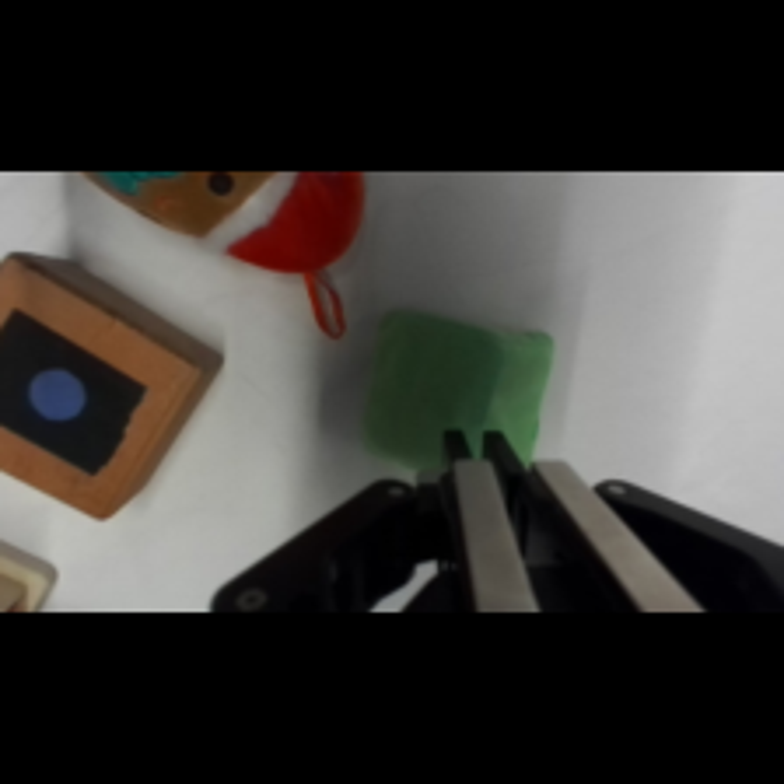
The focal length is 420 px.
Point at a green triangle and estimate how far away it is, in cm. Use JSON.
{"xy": [460, 393], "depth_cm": 19.7}
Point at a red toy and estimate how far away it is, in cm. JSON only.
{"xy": [302, 222], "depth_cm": 16.5}
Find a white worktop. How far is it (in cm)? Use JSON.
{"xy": [666, 316], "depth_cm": 24.6}
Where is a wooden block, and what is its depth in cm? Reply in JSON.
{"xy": [85, 393], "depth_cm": 18.3}
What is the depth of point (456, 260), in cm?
22.6
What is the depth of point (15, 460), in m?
0.187
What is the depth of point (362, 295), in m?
0.224
